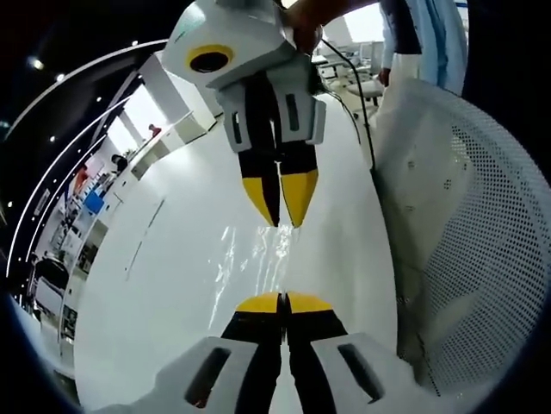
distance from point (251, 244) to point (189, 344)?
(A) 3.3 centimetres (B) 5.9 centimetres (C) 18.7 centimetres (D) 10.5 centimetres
(C) 18.7 centimetres
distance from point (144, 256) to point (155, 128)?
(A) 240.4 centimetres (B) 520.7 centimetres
(B) 520.7 centimetres
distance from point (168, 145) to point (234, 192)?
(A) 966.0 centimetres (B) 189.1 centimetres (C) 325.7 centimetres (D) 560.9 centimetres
(C) 325.7 centimetres
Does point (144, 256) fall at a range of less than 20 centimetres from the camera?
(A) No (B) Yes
(A) No
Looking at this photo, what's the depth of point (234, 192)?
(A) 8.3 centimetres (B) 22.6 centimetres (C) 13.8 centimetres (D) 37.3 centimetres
(D) 37.3 centimetres
